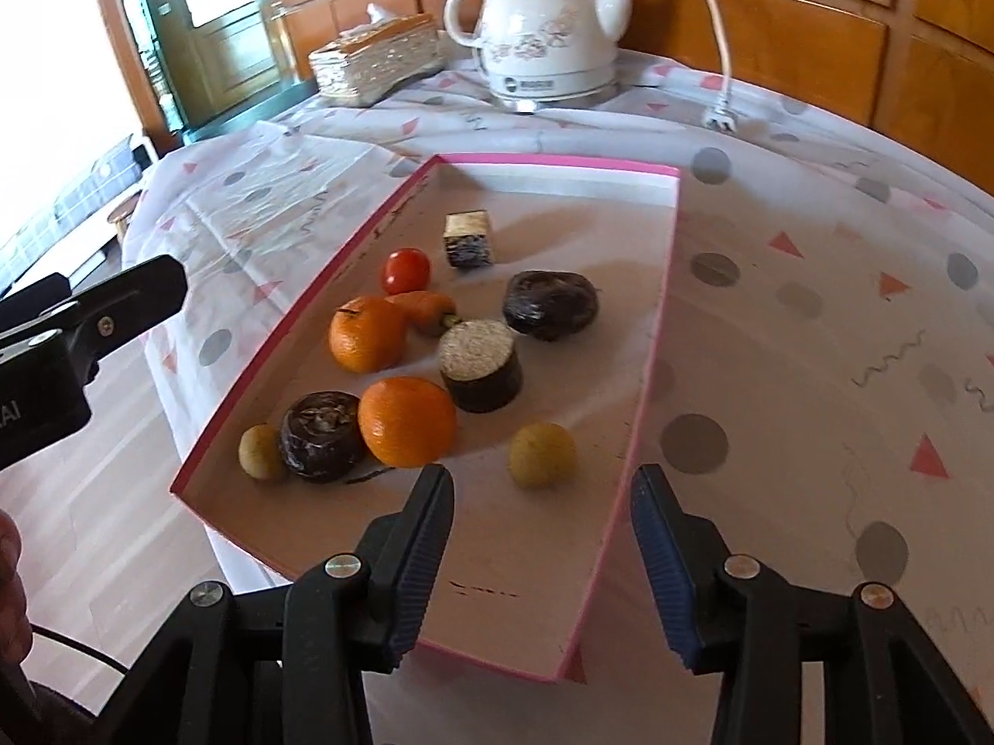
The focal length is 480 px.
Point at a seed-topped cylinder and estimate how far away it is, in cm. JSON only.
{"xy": [482, 363], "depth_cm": 20.1}
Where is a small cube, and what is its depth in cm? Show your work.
Pixel: (468, 238)
Edges: (464, 212), (470, 270)
Size in pixels = sqrt((470 - 464)^2 + (270 - 212)^2) = 58 px
True size: about 3.5 cm
Distance from the camera = focal length * true size / size in pixels = 480 * 3.5 / 58 = 29.0 cm
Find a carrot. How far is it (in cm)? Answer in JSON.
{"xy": [428, 308], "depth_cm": 23.8}
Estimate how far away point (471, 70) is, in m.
0.600
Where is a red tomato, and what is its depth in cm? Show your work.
Pixel: (406, 269)
Edges: (382, 275), (431, 266)
Size in pixels = sqrt((431 - 382)^2 + (275 - 266)^2) = 50 px
True size: about 2.9 cm
Distance from the camera = focal length * true size / size in pixels = 480 * 2.9 / 50 = 27.8 cm
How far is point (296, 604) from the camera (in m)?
0.062
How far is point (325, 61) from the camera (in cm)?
53.8
